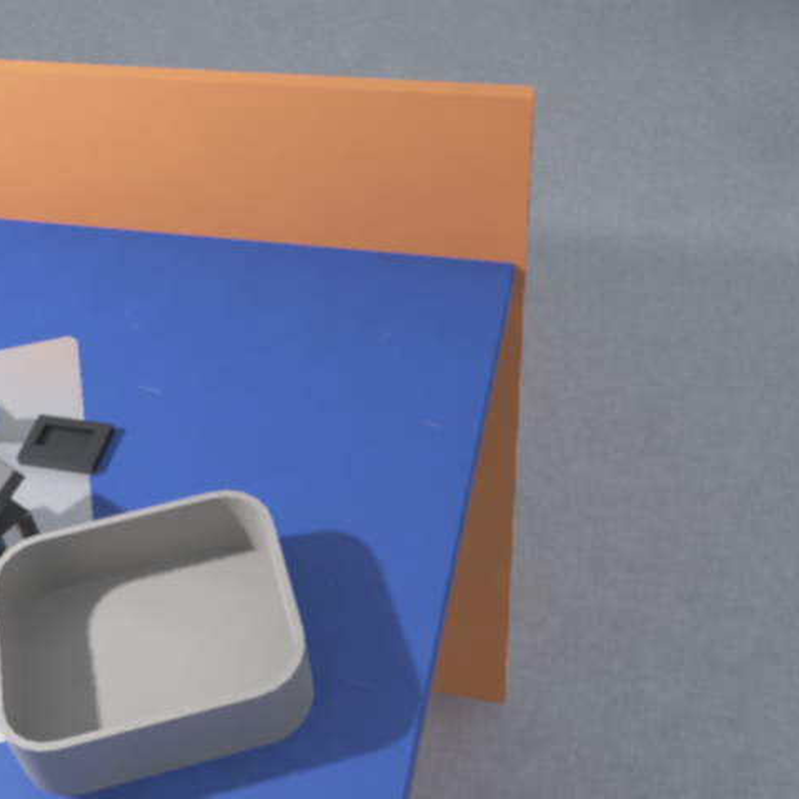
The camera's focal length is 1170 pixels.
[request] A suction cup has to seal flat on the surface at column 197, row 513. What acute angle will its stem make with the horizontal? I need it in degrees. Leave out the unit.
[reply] 0
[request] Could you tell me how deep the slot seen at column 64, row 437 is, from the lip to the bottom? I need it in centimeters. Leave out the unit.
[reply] 0.8
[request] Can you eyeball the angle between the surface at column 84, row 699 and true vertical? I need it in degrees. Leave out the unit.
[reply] 90
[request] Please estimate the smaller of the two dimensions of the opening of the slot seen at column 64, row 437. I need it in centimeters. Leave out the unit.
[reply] 2.8
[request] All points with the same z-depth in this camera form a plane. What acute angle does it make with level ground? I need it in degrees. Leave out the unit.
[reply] 43
